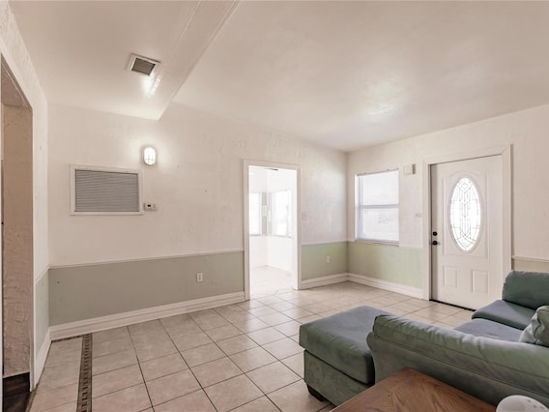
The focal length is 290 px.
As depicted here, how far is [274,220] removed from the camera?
704cm

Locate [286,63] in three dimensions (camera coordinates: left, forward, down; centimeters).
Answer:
(-11, 264, -128)

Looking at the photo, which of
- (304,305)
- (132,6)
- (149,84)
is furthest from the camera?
(304,305)

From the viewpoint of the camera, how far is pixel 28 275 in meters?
2.35

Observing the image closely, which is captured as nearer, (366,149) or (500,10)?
(500,10)

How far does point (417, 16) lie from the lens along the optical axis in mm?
1944

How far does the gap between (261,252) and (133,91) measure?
5.02 metres

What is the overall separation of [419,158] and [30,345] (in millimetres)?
4885

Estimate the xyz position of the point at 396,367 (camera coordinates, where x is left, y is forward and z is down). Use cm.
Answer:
(-61, 143, 80)

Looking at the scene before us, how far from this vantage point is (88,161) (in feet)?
11.0

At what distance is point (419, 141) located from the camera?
4.35 meters

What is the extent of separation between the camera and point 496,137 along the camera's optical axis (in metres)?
3.50

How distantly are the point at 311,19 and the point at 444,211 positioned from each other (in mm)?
3244

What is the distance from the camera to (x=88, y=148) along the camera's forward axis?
11.1 feet

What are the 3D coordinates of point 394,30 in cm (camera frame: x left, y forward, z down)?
(-87, 209, -127)

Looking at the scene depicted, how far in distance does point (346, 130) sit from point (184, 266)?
3.00 meters

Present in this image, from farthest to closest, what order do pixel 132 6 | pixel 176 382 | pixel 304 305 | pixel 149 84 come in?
pixel 304 305
pixel 149 84
pixel 176 382
pixel 132 6

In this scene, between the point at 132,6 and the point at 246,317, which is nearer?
the point at 132,6

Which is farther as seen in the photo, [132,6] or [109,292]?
[109,292]

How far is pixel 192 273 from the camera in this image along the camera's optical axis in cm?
398

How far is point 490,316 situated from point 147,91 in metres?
3.67

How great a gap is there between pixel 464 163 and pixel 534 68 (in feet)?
5.12

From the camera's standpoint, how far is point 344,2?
187cm
